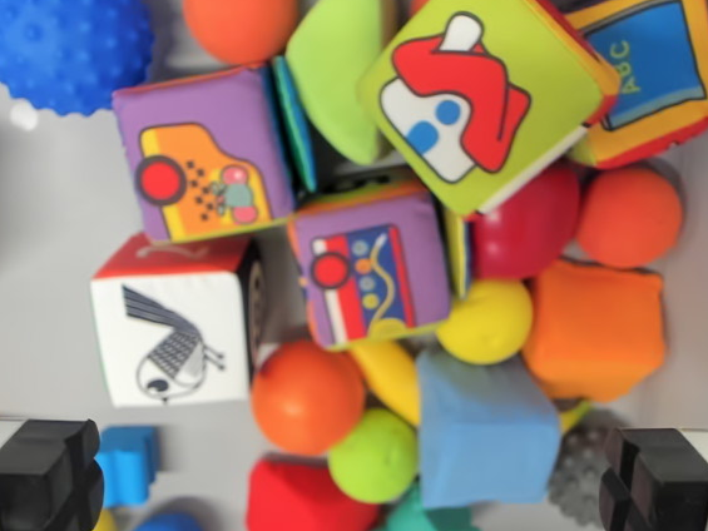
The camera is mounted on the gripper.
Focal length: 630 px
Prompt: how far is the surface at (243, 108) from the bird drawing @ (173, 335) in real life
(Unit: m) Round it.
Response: 0.13 metres.

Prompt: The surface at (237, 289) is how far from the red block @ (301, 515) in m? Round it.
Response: 0.18 metres.

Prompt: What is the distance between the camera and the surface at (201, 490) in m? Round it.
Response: 0.47 metres.

